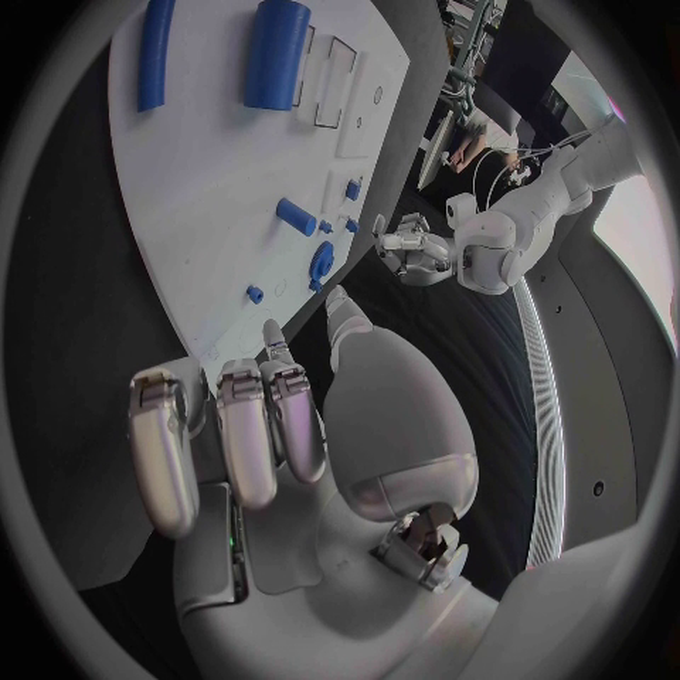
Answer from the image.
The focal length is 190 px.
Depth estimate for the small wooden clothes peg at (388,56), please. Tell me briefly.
I don't see a small wooden clothes peg.
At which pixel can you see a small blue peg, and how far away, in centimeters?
(255,296), 17.5cm
